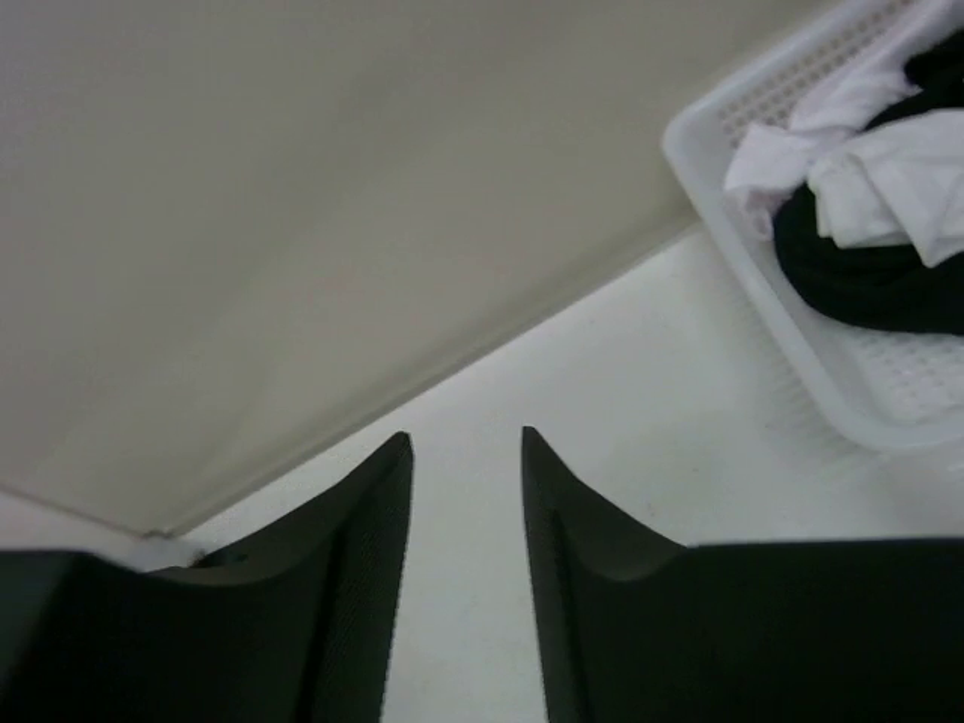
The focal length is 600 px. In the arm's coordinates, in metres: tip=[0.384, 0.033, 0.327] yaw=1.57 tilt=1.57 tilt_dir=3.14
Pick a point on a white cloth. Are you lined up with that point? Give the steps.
White cloth: pixel (892, 184)
Spot straight below the gripper: (798, 673)
Offset right in the picture ≈ 0.164 m
Offset up in the picture ≈ 0.251 m
Picture right, in the arm's axes = (cos(yaw), sin(yaw)) = (cos(1.57), sin(1.57)) = (0.001, 1.000)
Picture up, in the arm's axes = (-sin(yaw), cos(yaw)) = (-1.000, 0.001)
Move = offset right × picture right + offset up × picture up = 0.164 × (0.001, 1.000) + 0.251 × (-1.000, 0.001) = (-0.251, 0.164) m
Goal = tip + move = (0.384, 0.033) + (-0.251, 0.164) = (0.133, 0.197) m
Distance to move = √((-0.251)² + 0.164²) = 0.300 m
Lined up (within 0.02 m)? 0.300 ≥ 0.02, so no
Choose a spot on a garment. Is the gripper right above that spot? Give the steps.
Garment: pixel (865, 286)
Spot straight below the gripper: (798, 673)
Offset right in the picture ≈ 0.125 m
Offset up in the picture ≈ 0.211 m
Picture right, in the arm's axes = (cos(yaw), sin(yaw)) = (cos(1.57), sin(1.57)) = (0.001, 1.000)
Picture up, in the arm's axes = (-sin(yaw), cos(yaw)) = (-1.000, 0.001)
Move = offset right × picture right + offset up × picture up = 0.125 × (0.001, 1.000) + 0.211 × (-1.000, 0.001) = (-0.211, 0.125) m
Goal = tip + move = (0.384, 0.033) + (-0.211, 0.125) = (0.173, 0.158) m
Distance to move = √((-0.211)² + 0.125²) = 0.245 m
Lined up (within 0.02 m)? 0.245 ≥ 0.02, so no
